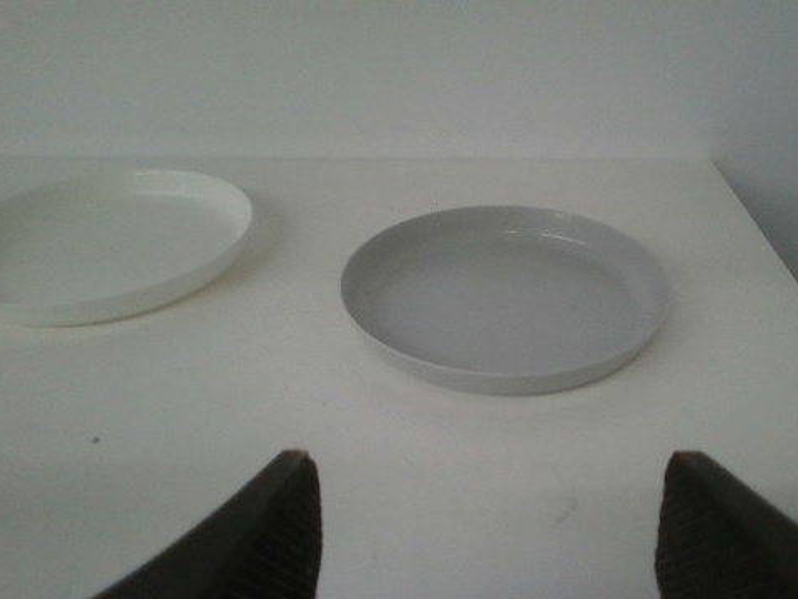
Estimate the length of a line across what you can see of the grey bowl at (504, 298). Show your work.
Actual size ~ 18.7 cm
Edges: (343, 300), (669, 300)
Size in the image = 669 - 343 = 326 px
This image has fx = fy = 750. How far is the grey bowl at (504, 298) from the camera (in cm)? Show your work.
Distance = focal length * actual size / size in the image = 750 * 18.7 / 326 = 43.0 cm
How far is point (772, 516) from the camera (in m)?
0.094
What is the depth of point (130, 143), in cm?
63.5
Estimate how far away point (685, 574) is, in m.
0.107
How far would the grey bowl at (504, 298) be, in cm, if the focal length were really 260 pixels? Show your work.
Distance = focal length * actual size / size in the image = 260 * 18.7 / 326 = 14.9 cm
